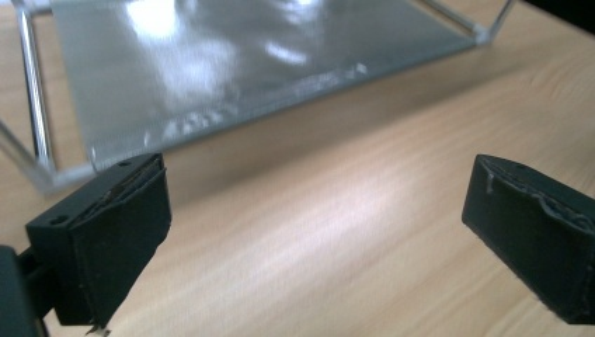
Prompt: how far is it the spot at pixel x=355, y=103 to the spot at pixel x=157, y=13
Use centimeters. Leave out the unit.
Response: 25.7

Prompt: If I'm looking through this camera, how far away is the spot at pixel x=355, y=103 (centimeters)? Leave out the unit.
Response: 29.1

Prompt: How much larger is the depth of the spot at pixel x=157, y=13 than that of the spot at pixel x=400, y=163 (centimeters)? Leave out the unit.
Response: 10.3

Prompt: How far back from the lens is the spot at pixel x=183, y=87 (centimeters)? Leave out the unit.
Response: 28.1

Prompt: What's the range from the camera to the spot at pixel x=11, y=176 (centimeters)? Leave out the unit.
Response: 21.3

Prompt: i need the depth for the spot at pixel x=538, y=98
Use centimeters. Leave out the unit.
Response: 32.0

